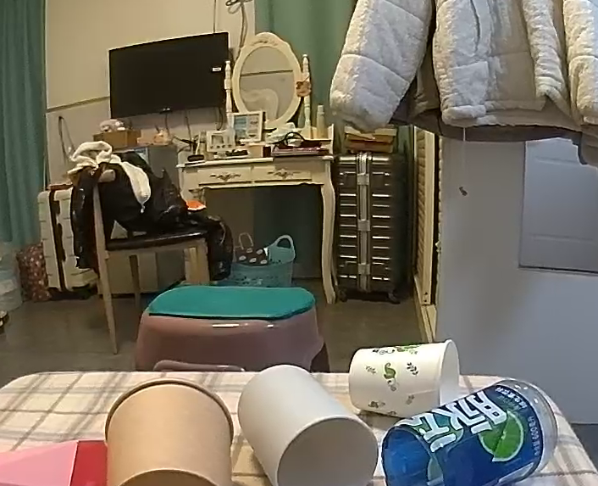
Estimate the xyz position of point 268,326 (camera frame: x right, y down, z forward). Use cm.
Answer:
(-5.1, 13.5, 84.8)

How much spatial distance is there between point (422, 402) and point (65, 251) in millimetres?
2783

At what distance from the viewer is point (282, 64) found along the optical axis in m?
2.722

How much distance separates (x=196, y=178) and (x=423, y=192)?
1.079 meters

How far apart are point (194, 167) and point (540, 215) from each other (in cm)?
169.1

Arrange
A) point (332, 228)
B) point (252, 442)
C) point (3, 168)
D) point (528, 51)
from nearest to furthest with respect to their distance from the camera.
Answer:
1. point (252, 442)
2. point (528, 51)
3. point (332, 228)
4. point (3, 168)

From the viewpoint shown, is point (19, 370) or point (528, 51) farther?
point (19, 370)

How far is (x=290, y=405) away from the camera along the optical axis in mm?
321

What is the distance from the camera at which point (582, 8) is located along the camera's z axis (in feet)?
2.988

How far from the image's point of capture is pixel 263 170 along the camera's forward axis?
2.475m

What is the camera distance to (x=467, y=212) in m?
1.242

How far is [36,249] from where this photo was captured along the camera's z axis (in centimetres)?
287.4

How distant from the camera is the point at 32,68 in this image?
120.60 inches

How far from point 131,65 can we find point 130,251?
1474 mm

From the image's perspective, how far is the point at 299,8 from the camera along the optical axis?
2.710 meters

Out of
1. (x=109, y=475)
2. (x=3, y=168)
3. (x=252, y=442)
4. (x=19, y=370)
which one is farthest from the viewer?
(x=3, y=168)

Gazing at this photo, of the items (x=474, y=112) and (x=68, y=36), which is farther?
(x=68, y=36)

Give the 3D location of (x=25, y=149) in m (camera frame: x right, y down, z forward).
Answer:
(-1.806, -0.721, 3.163)

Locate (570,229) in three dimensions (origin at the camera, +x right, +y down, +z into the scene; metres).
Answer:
(0.771, -0.075, 1.366)

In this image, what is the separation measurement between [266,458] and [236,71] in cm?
270.1

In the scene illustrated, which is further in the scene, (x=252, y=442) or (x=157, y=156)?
(x=157, y=156)

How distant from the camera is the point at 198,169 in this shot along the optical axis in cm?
253.6

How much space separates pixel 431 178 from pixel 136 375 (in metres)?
1.720
